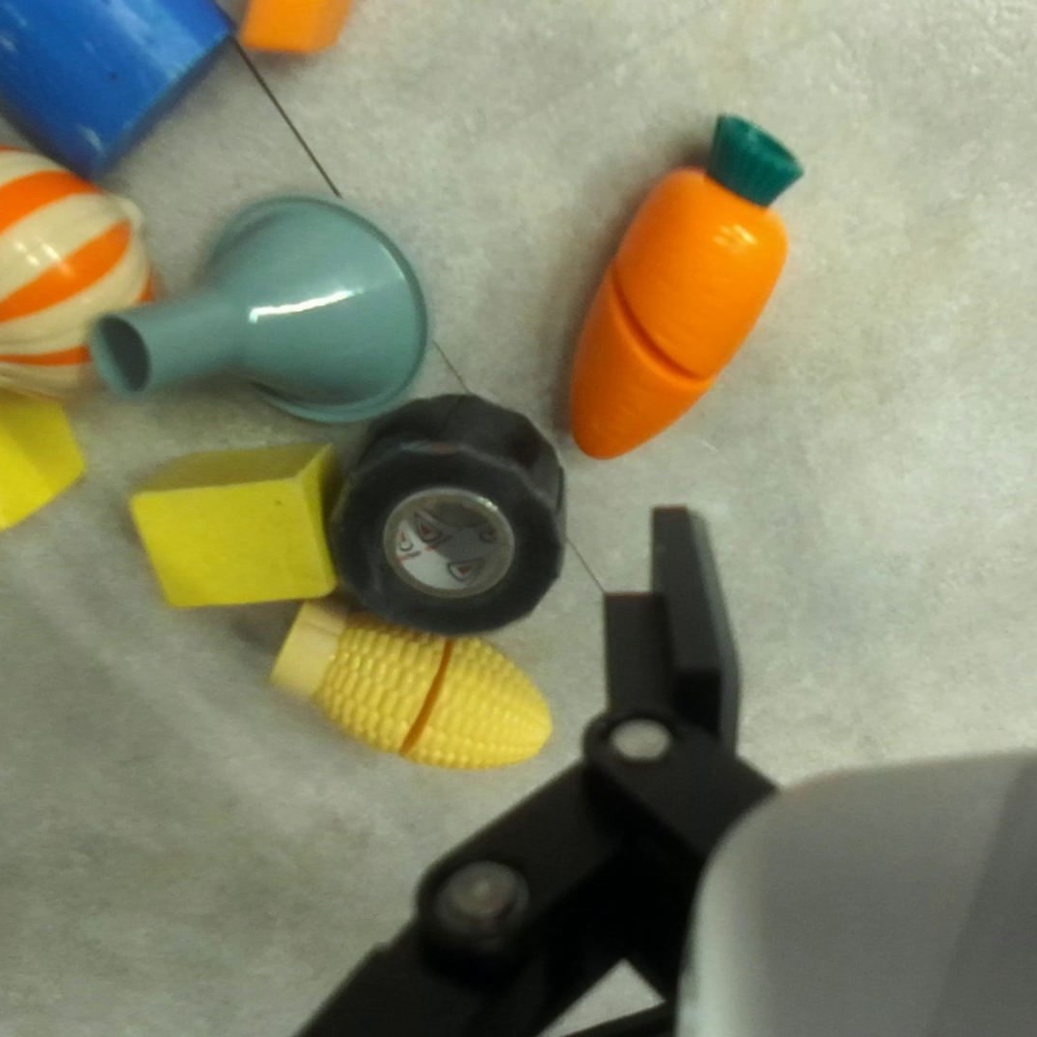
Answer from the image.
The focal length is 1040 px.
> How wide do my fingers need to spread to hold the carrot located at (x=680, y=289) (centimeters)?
3.3 centimeters
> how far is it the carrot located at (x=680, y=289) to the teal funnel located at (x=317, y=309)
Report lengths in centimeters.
7.7 centimeters
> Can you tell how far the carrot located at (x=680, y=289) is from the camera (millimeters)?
214 millimeters
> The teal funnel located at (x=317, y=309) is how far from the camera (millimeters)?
221 millimeters
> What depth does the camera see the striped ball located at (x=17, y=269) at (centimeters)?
19.3 centimeters
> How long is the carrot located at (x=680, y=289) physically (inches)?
3.2 inches
